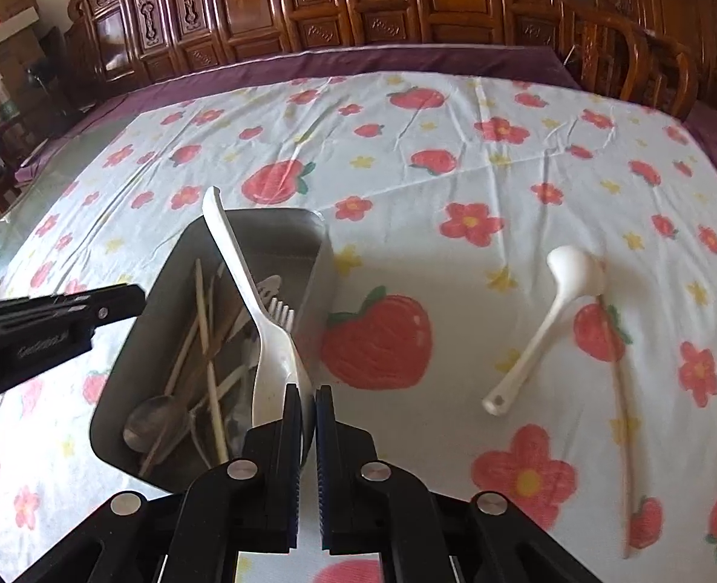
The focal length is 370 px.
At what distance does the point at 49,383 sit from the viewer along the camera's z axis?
0.260m

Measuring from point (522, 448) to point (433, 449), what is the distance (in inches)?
2.22

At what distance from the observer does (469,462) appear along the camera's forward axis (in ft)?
0.648

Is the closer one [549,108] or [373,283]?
[373,283]

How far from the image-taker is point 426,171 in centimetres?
36.4

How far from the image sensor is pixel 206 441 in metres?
0.216

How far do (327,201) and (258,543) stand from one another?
0.320 meters

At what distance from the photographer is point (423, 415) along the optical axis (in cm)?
22.0

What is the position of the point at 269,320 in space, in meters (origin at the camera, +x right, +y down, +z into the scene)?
(-0.035, 0.011, 0.142)

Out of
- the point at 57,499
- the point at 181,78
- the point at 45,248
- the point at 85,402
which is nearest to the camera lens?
the point at 57,499

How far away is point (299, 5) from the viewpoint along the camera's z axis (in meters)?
0.952

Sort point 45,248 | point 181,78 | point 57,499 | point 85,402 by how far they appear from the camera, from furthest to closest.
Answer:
point 181,78
point 45,248
point 85,402
point 57,499

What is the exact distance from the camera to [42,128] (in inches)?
44.01

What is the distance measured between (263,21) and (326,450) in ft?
4.500

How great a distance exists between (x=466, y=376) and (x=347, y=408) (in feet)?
0.260

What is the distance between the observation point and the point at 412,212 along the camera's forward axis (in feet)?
1.077

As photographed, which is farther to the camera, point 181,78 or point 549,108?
point 181,78

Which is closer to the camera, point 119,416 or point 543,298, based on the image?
point 119,416

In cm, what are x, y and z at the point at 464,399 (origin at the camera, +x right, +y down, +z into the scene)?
(6.8, 6.7, 22.2)

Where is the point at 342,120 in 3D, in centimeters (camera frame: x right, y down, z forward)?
(-1.6, -22.5, 45.5)

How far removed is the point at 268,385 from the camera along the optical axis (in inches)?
5.29

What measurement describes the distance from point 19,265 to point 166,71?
1194 millimetres

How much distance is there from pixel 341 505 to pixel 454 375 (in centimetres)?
17.6
